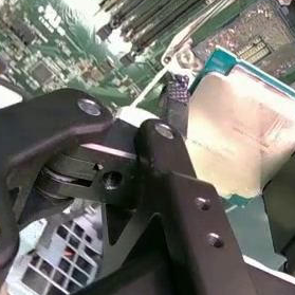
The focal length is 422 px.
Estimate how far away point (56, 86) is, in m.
0.287
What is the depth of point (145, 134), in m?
0.107
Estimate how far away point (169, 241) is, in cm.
7.9
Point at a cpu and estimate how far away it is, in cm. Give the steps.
Position in the image: (246, 133)
Edge pixels: (188, 100), (286, 160)
Apparent size = √((286 − 188)² + (160 − 100)²) = 115 px
True size ≈ 4.0 cm
Depth = focal length × true size / apparent size = 422 × 4.0 / 115 = 14.7 cm
